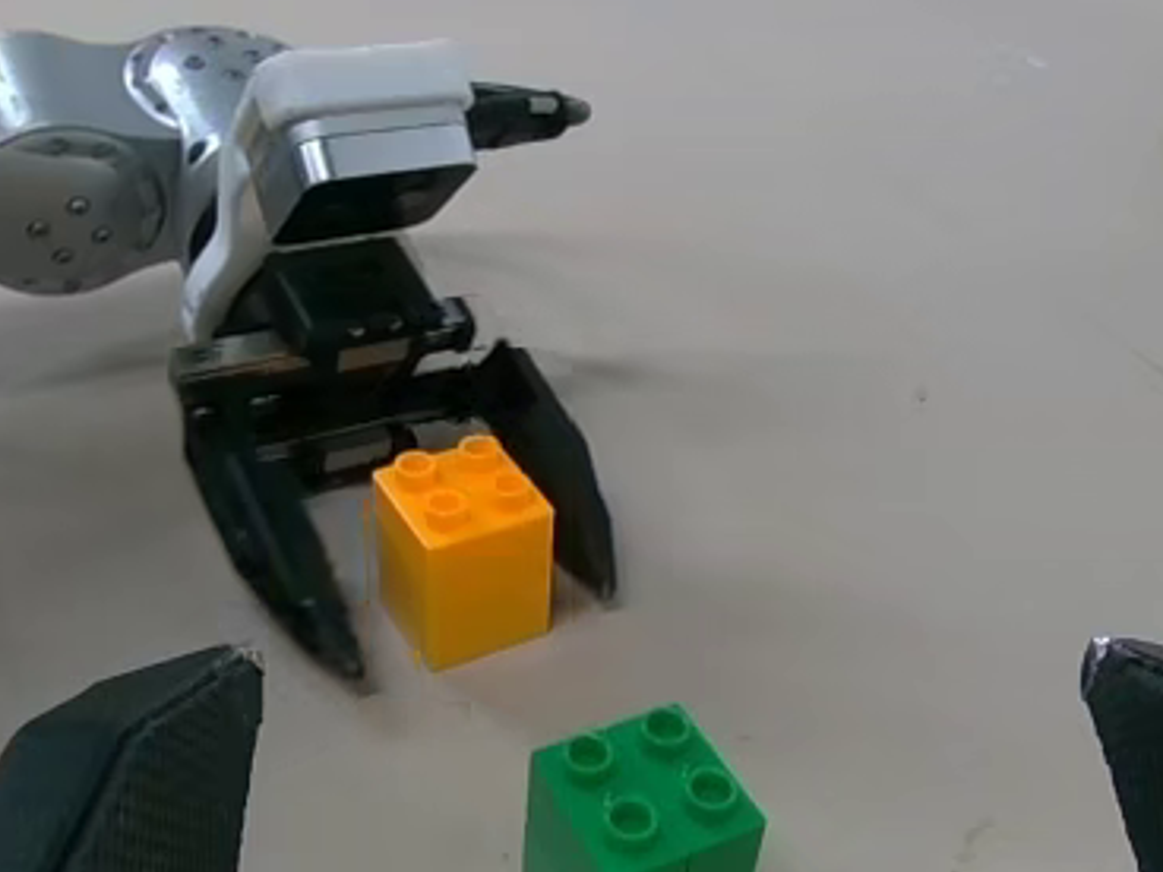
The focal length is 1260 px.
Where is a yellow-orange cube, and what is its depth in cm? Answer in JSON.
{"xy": [462, 526], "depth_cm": 26.2}
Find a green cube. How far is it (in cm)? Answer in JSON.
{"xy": [646, 826], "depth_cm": 20.4}
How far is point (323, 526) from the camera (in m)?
0.32
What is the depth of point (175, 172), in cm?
32.1
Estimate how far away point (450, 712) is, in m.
0.27
